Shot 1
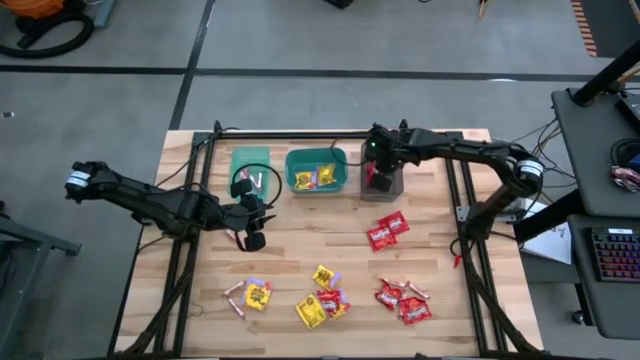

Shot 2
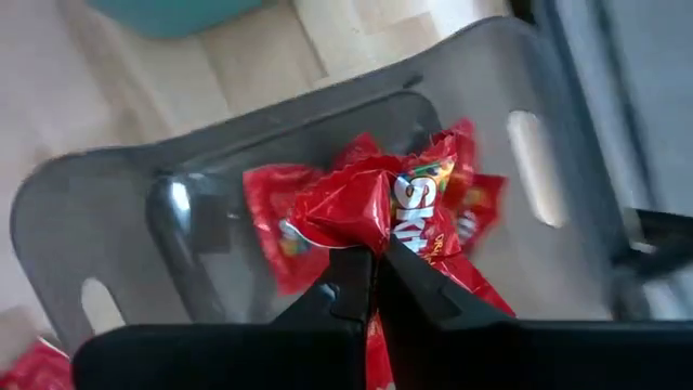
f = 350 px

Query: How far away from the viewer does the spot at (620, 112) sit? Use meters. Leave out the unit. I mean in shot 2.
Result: 0.249
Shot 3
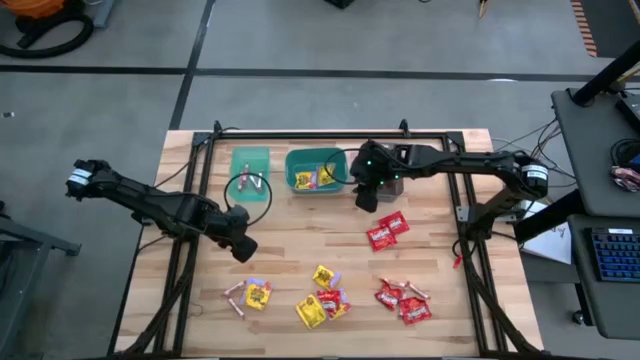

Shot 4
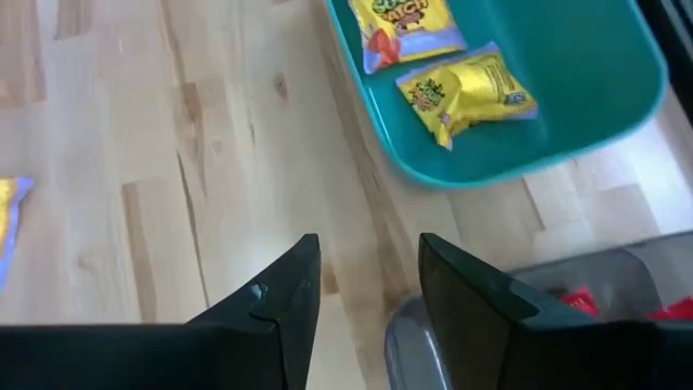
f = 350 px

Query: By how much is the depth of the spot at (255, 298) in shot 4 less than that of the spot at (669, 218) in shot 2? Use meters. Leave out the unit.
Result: 0.185
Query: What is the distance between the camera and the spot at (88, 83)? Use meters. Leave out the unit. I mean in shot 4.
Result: 0.262
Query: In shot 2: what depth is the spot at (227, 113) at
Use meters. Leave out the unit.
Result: 0.190
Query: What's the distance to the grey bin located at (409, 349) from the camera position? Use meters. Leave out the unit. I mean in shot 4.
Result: 0.222
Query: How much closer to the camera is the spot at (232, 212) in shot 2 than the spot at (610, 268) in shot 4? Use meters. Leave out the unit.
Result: 0.037
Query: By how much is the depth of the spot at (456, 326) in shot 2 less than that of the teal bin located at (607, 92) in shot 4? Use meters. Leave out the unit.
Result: 0.139
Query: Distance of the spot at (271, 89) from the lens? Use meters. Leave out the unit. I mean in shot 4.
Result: 0.259
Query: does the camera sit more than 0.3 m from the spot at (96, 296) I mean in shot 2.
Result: nope
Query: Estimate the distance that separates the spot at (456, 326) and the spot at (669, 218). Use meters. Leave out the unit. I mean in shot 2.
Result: 0.290
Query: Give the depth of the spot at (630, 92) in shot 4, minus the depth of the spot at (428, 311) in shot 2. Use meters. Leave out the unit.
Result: 0.119
